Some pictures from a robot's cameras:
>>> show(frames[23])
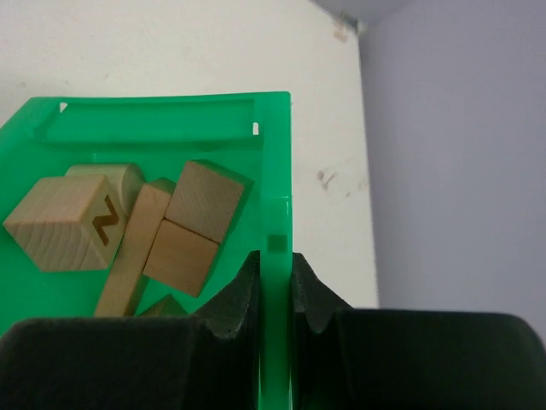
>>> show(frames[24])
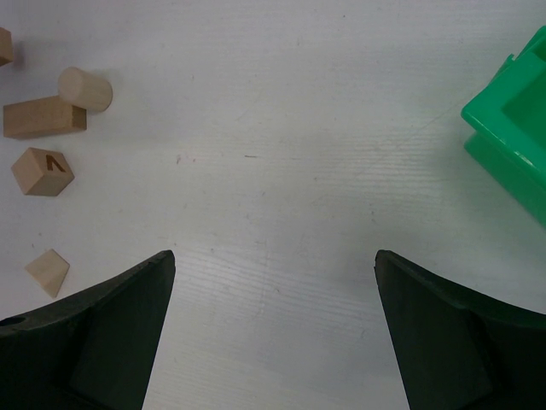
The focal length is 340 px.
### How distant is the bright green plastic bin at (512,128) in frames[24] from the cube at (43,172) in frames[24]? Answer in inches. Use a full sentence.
Taking depth into account, the cube at (43,172) in frames[24] and the bright green plastic bin at (512,128) in frames[24] are 13in apart.

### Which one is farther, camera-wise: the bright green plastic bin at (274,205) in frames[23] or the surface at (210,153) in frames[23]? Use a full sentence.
For the bright green plastic bin at (274,205) in frames[23] versus the surface at (210,153) in frames[23], the deeper object is the surface at (210,153) in frames[23].

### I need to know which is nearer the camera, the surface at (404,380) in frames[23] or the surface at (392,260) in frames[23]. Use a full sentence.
The nearer to the camera, of the surface at (404,380) in frames[23] and the surface at (392,260) in frames[23], is the surface at (404,380) in frames[23].

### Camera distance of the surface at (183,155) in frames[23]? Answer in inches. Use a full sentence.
The surface at (183,155) in frames[23] lies at roughly 7in from the camera.

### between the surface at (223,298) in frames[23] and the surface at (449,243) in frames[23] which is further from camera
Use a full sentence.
Comparing how far the surface at (223,298) in frames[23] and the surface at (449,243) in frames[23] are from the camera, the farther is the surface at (449,243) in frames[23].

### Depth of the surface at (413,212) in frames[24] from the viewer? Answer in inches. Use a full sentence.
The range from the camera to the surface at (413,212) in frames[24] is 8in.

